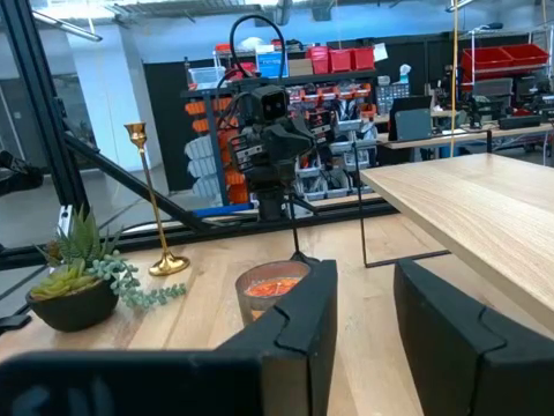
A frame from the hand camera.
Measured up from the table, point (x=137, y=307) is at 0 mm.
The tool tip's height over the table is 197 mm.
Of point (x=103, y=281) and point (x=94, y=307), point (x=103, y=281) is higher.
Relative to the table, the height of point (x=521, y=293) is 142 mm.
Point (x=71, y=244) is 103 mm above the table.
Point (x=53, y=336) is 0 mm above the table.
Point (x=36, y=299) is 59 mm above the table.
